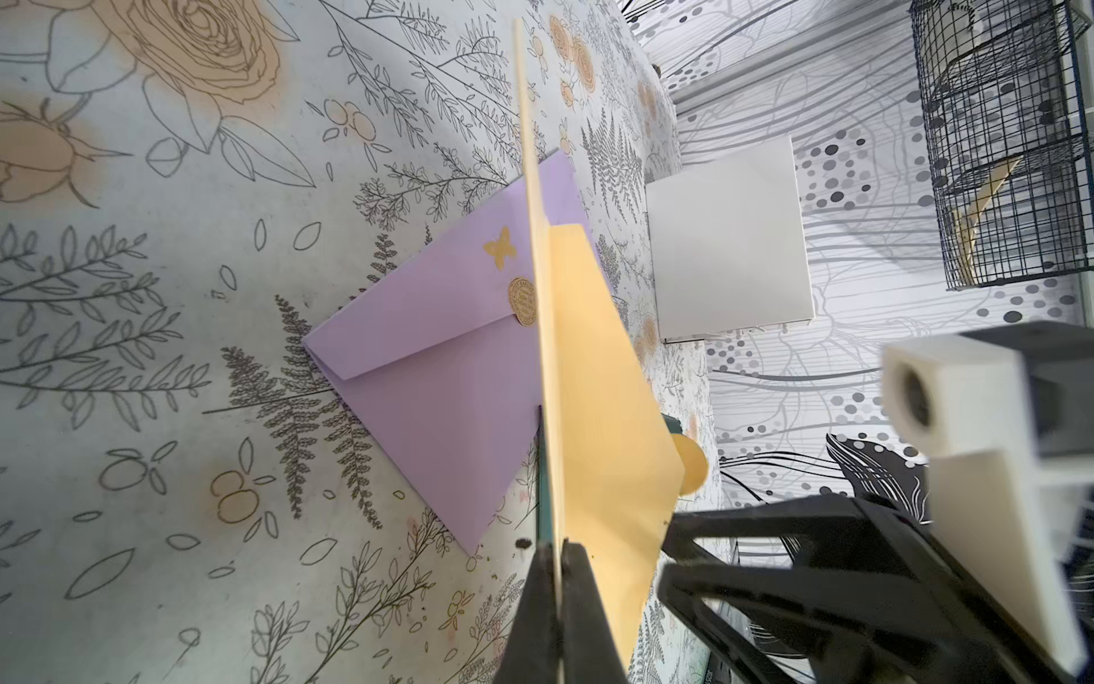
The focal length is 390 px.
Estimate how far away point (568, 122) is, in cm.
29.2
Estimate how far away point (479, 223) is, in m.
0.194
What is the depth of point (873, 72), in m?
0.560
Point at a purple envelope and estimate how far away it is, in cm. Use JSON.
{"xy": [427, 354], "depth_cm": 15.9}
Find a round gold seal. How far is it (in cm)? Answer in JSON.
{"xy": [522, 290], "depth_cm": 21.9}
